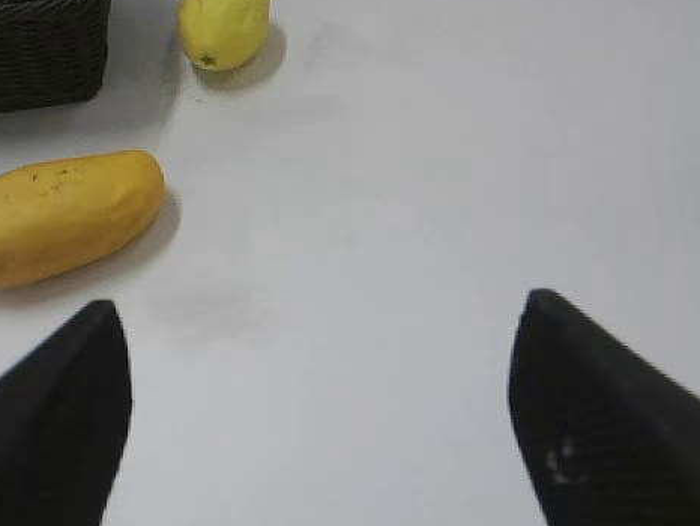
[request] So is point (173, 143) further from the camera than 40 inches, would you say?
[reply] no
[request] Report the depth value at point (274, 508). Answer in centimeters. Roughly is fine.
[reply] about 34 centimeters
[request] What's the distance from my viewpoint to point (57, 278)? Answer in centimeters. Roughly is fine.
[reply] about 40 centimeters
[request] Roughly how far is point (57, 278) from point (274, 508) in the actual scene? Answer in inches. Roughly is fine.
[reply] about 7 inches
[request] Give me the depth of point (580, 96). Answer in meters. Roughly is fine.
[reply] about 0.47 meters
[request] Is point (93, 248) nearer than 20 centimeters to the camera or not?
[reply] no
